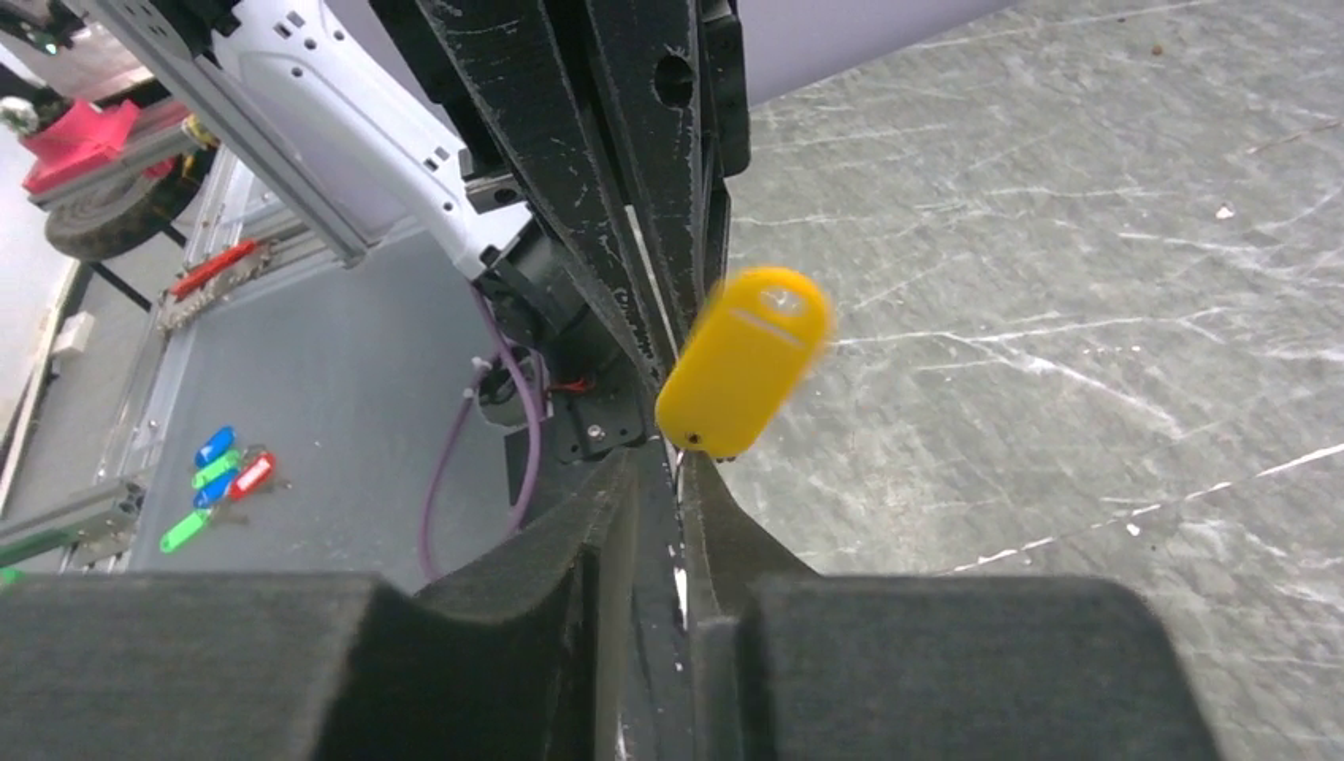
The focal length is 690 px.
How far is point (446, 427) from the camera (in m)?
0.583
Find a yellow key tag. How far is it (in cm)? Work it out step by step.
Position in the image: (763, 325)
Endpoints: (695, 327), (787, 395)
Span in pixels = sqrt((787 - 695)**2 + (395 - 327)**2) = 114 px
Actual span ~ 2.1 cm
Distance from the camera = focal length * actual span / span in pixels = 690 * 2.1 / 114 = 12.7 cm
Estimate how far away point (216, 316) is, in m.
0.783
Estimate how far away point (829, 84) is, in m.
0.693
